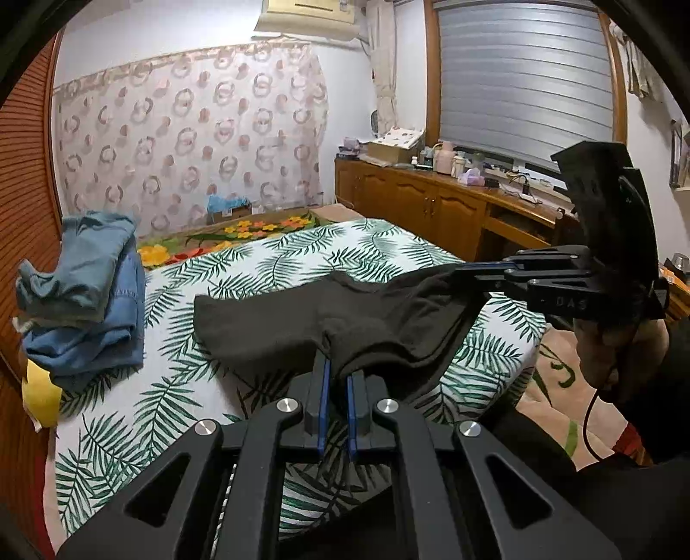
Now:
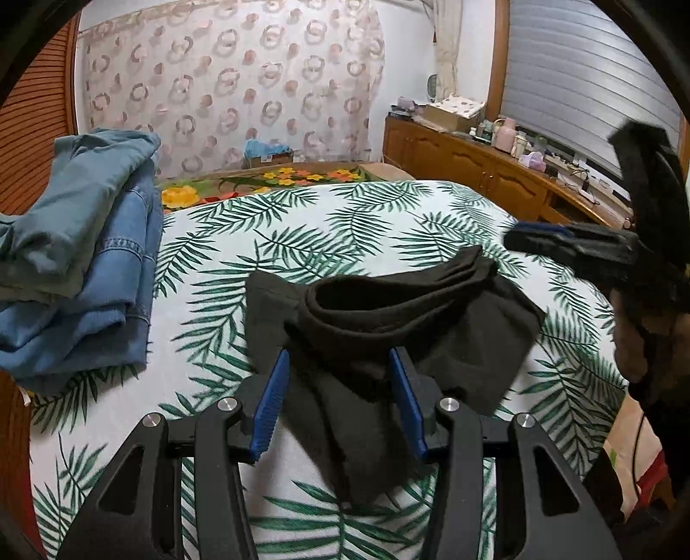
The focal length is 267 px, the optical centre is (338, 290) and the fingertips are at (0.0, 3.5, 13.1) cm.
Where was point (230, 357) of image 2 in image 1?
[193, 355]
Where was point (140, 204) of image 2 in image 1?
[131, 268]
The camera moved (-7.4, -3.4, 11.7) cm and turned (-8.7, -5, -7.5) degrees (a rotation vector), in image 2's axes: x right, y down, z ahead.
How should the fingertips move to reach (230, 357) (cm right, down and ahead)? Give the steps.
Same point in image 1: (193, 355)
Lens distortion: noticeable, but triangulation still works here
Corrected for the turn = (193, 355) rotated by (8.7, 5, 7.5) degrees = (220, 295)
Shift in y = 295 − 357 = -62 px
Pixels from centre = 295 − 290 = 5 px
Depth = (focal length × move down − pixels from centre × move ahead) ÷ shift = (267 × (-3.4) − 5 × 11.7) ÷ (-62) = (-907.8 − 58.5) ÷ (-62) = -966.3 ÷ (-62) = 15.6 cm
Right of the camera ≈ -6.9 cm
Down from the camera ≈ 4.3 cm
From the fingertips = (right, down, depth) − fingertips = (-6.9, 4.3, 15.6) − (0.0, 3.5, 13.1) = (-6.9, 0.8, 2.5) cm
Between the fingers? no
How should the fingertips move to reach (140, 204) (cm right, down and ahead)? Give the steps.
Same point in image 1: (131, 268)
Lens distortion: too large to triangulate
Depth by eye ≈ 17.9 cm
Right of the camera ≈ -17.6 cm
Down from the camera ≈ -7.6 cm
From the fingertips = (right, down, depth) − fingertips = (-17.6, -7.6, 17.9) − (0.0, 3.5, 13.1) = (-17.6, -11.1, 4.8) cm
Between the fingers? no
